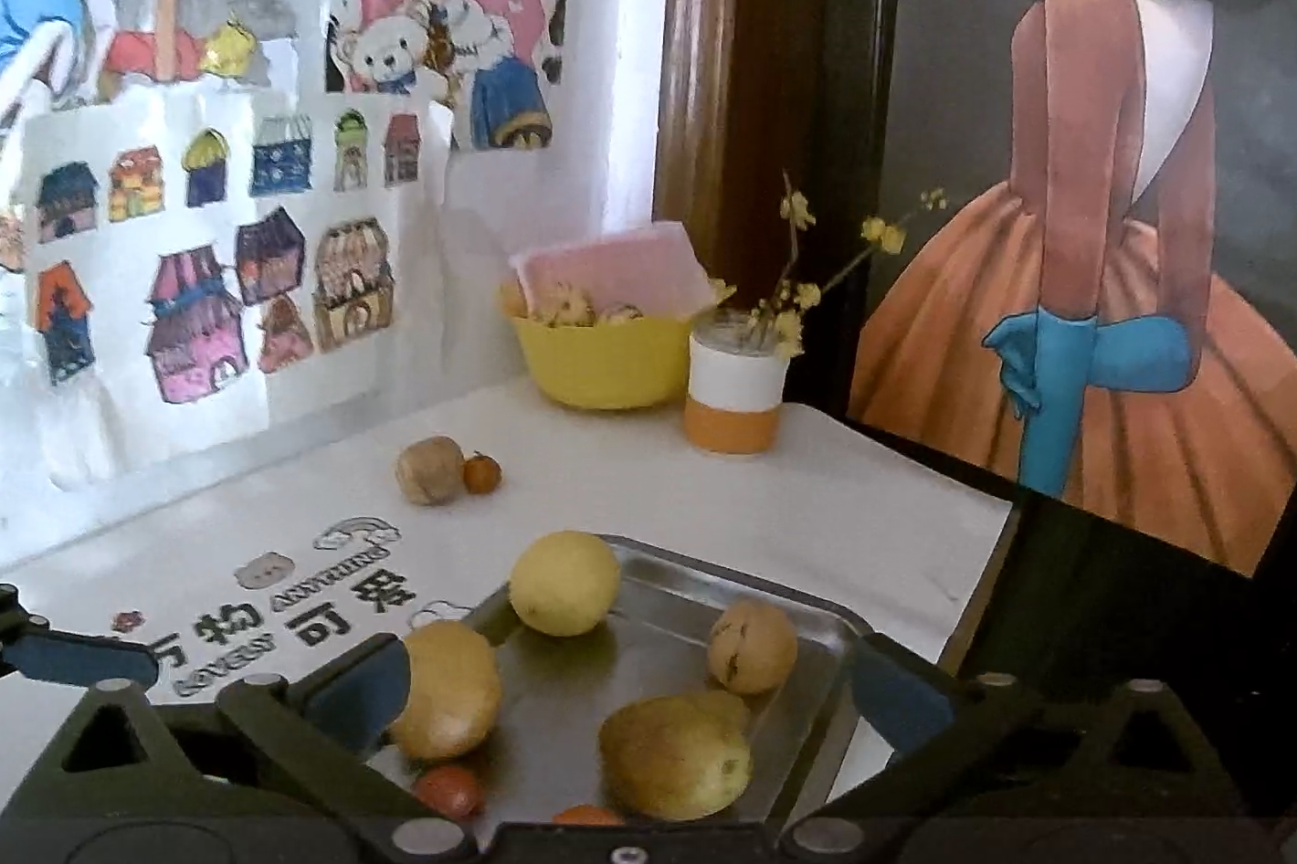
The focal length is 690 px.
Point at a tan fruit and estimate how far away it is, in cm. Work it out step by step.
Position in the image: (751, 643)
Edge pixels: (753, 601), (753, 694)
Apparent size = 694 - 601 = 93 px
Real size ≈ 4.6 cm
Distance from the camera = focal length * real size / apparent size = 690 * 4.6 / 93 = 34.1 cm
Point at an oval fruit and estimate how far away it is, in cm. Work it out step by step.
Position in the image: (568, 573)
Edge pixels: (547, 634), (581, 532)
Apparent size = sqrt((581 - 547)^2 + (634 - 532)^2) = 108 px
Real size ≈ 5.5 cm
Distance from the camera = focal length * real size / apparent size = 690 * 5.5 / 108 = 35.1 cm
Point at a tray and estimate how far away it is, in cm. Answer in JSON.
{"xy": [538, 766], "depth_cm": 28.2}
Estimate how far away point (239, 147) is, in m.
0.377
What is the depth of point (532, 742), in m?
0.294
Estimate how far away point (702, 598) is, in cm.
39.0
